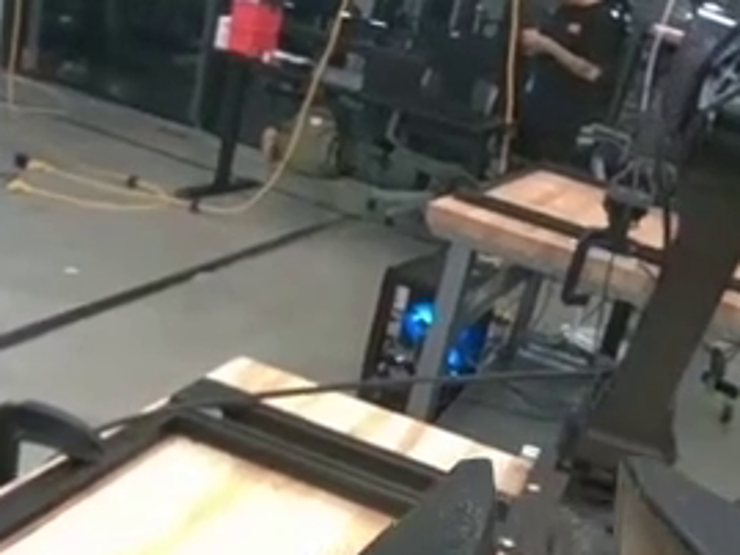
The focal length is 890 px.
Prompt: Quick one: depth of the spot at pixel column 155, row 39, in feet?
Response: 19 feet

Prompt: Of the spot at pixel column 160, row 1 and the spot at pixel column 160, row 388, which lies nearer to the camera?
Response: the spot at pixel column 160, row 388

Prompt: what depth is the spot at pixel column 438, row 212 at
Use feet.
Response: 7 feet

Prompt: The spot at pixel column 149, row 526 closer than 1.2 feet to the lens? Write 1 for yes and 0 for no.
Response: 0

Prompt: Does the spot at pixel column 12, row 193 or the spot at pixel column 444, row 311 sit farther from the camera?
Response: the spot at pixel column 12, row 193

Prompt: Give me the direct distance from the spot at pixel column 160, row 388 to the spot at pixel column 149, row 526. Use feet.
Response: 7 feet

